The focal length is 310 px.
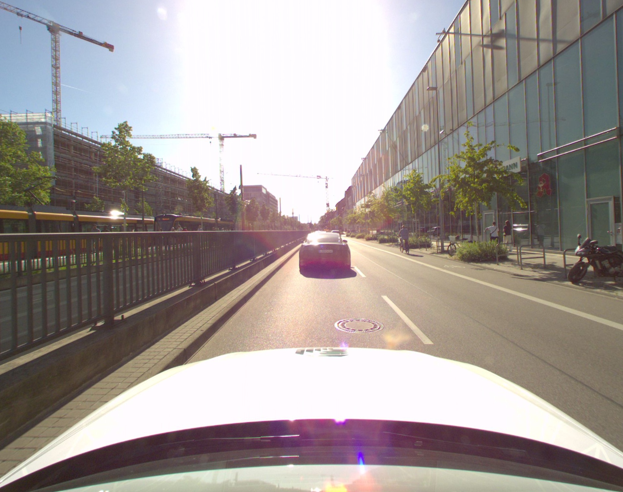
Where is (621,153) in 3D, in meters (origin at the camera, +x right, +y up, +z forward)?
(11.41, 3.35, 11.23)

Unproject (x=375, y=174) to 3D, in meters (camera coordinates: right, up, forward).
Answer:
(12.21, 13.35, 58.79)

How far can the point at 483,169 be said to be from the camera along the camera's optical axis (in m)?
13.2

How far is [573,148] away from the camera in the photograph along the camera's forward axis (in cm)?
1331

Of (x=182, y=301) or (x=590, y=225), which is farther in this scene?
(x=590, y=225)

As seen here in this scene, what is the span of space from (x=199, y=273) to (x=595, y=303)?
25.3ft

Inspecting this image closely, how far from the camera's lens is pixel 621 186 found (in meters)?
11.3

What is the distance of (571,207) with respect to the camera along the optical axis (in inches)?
539

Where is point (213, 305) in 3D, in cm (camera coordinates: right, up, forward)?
(-175, -104, 574)

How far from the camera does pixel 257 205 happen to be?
44.6 meters

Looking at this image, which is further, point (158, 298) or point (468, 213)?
point (468, 213)

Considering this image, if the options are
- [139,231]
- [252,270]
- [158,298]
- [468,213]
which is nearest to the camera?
[139,231]

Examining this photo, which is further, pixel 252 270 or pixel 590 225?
pixel 590 225

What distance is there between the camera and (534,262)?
12331 millimetres

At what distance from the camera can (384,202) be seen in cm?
3429

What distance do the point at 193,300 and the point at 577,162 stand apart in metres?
16.1

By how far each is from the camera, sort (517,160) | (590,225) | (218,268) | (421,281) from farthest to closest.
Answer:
(517,160) → (590,225) → (421,281) → (218,268)

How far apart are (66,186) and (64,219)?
140 ft

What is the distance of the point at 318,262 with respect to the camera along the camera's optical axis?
11.0 metres

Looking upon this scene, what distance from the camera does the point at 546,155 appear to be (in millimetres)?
14934

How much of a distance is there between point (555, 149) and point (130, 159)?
19.7 m

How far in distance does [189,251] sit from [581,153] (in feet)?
52.3

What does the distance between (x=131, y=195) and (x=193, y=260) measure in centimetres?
8286
